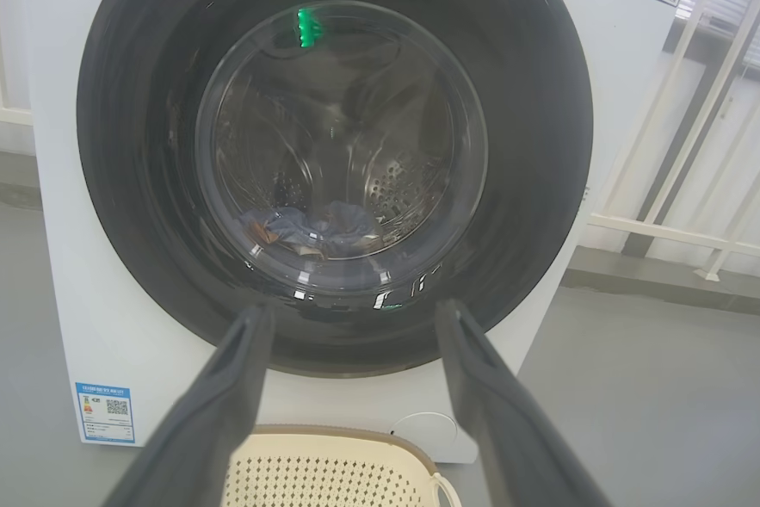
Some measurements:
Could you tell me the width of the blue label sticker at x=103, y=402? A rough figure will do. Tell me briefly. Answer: It's about 7 centimetres across.
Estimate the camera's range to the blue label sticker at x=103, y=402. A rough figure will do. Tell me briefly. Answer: Somewhere near 54 centimetres.
